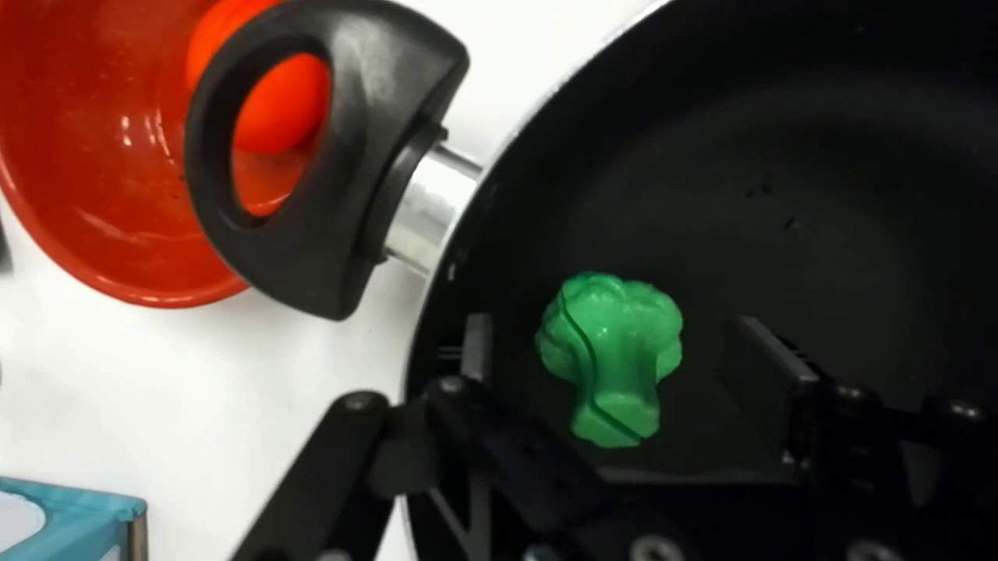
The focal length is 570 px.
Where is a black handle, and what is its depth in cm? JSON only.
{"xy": [362, 117], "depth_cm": 14.1}
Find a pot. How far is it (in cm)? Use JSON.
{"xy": [842, 157], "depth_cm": 19.4}
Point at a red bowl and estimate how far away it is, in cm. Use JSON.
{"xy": [86, 195], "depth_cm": 24.7}
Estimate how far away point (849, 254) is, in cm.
20.7
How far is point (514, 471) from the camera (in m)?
0.090
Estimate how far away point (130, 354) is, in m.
0.298
